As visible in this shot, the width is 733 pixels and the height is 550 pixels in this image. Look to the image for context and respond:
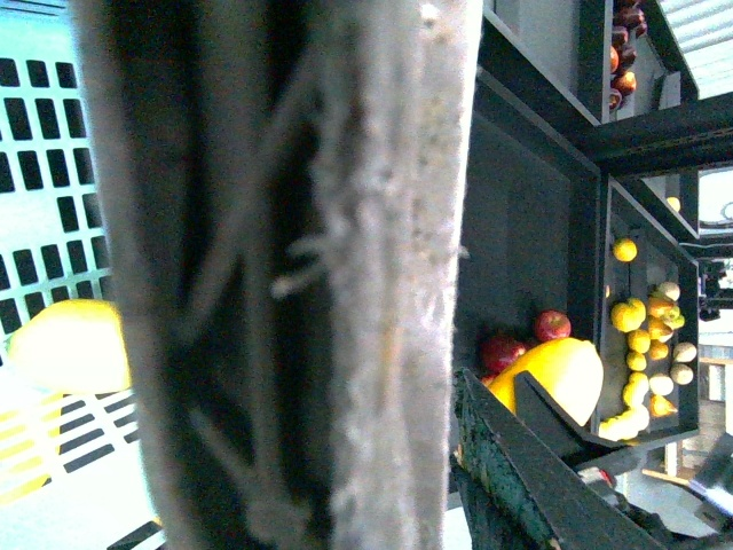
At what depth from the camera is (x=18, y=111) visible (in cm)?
24.5

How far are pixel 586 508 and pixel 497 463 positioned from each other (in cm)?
1.5

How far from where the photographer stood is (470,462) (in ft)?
0.282

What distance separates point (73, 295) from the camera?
0.909 feet

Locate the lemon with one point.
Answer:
[72, 345]

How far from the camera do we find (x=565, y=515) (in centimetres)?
6.3

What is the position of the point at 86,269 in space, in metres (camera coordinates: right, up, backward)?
(-0.173, 0.007, -0.281)

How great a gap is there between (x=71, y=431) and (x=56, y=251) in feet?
0.345

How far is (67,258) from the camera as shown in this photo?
27.4 cm

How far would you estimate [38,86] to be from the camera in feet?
0.823

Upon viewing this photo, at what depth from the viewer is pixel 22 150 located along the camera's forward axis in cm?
25.0

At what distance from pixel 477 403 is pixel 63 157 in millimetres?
285

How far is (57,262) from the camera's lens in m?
0.271

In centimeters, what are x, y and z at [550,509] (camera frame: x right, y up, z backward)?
(2.6, -3.2, -6.3)
